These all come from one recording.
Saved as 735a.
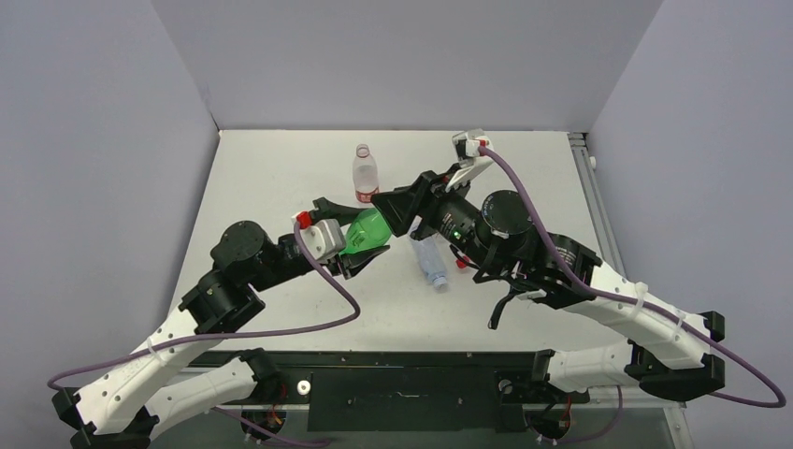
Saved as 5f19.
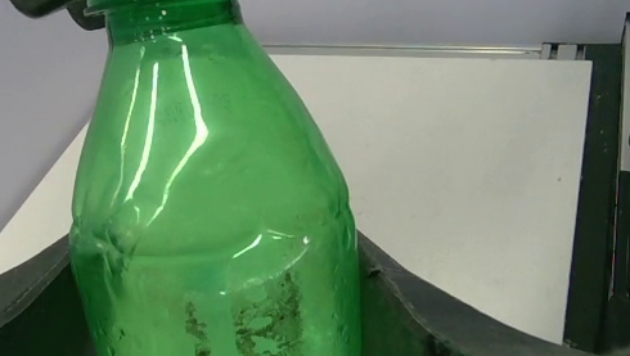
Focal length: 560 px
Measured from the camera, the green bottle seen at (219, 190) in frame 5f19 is 3.6 in away.
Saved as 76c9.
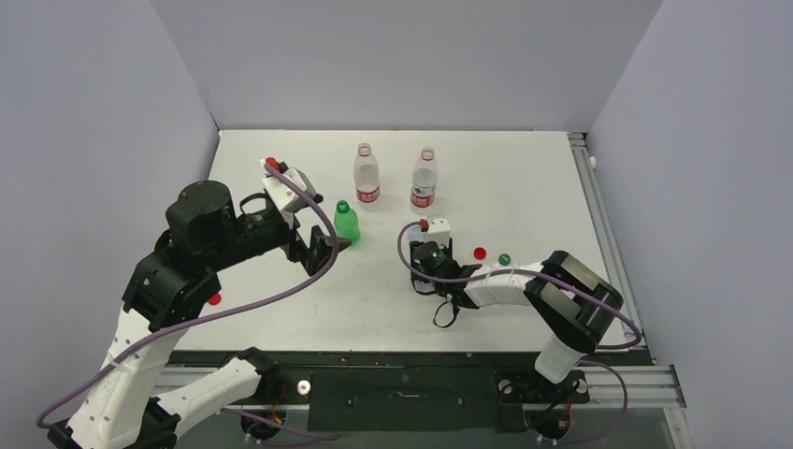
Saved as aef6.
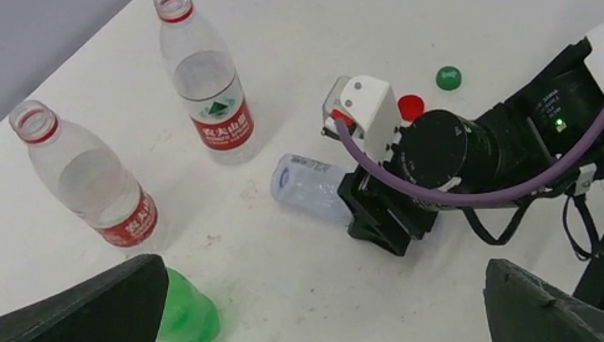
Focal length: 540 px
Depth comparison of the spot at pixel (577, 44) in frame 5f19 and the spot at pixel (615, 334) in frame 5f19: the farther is the spot at pixel (577, 44) in frame 5f19.
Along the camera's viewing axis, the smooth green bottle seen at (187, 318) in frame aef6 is 18.4 in out.
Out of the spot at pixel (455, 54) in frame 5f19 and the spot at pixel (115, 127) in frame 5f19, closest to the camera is the spot at pixel (115, 127) in frame 5f19.
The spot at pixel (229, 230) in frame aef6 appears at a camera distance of 23.7 in.
